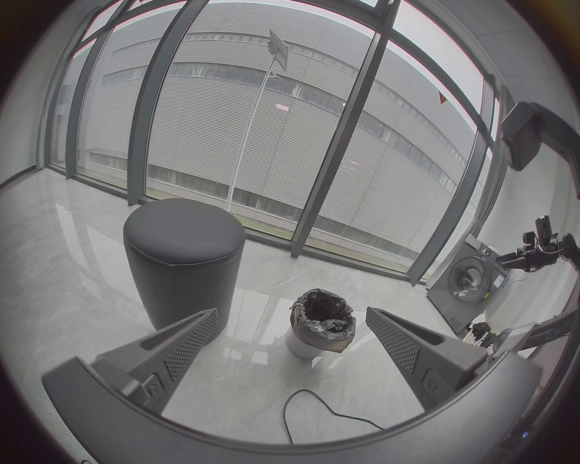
1. Work out whether the surface at (341, 345) or the surface at (270, 169) is the more distant one.
the surface at (270, 169)
2. Depth of the surface at (292, 205) from the viewer? A rough figure will do.
108 cm
3. Please report how much more distance separates the camera from the surface at (387, 212) than from the surface at (214, 360). A rough figure will do.
70 cm
